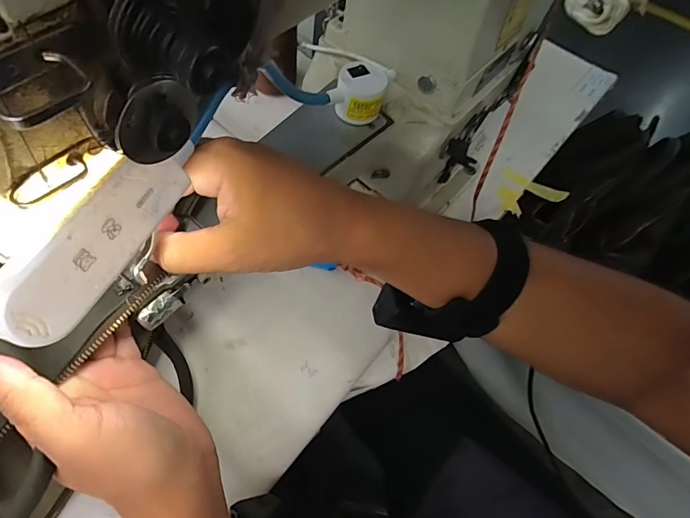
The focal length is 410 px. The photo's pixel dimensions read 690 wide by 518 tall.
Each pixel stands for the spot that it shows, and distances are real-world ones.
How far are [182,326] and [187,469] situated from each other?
178 mm

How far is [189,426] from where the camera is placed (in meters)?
0.236

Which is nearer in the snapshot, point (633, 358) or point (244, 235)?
point (244, 235)

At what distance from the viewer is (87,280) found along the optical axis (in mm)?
124

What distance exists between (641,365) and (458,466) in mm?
249

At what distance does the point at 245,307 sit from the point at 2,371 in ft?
0.698

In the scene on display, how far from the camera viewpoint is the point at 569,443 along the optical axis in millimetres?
769

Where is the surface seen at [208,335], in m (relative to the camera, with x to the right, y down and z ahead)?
(-0.125, 0.070, 0.367)

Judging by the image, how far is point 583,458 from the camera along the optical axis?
0.779 metres

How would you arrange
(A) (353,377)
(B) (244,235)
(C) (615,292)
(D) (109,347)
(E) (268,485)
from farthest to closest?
(A) (353,377) → (E) (268,485) → (C) (615,292) → (D) (109,347) → (B) (244,235)

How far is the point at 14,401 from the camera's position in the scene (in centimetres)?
17.9

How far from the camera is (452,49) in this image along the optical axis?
0.298 m

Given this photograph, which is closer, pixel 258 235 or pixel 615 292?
pixel 258 235

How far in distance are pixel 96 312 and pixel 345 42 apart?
11.27 inches

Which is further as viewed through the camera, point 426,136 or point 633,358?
point 426,136

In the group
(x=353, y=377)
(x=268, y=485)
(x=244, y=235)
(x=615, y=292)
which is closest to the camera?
(x=244, y=235)

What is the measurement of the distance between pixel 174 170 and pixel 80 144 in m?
0.031

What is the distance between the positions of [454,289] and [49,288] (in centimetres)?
20.9

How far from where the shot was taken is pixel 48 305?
11.5 centimetres

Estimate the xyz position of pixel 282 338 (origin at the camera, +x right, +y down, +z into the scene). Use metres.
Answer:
(-0.059, 0.073, 0.373)

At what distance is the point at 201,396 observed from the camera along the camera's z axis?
34.4cm

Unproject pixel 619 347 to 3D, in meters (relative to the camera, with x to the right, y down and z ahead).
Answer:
(0.170, 0.055, 0.267)

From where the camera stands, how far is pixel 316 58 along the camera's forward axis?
37.0cm
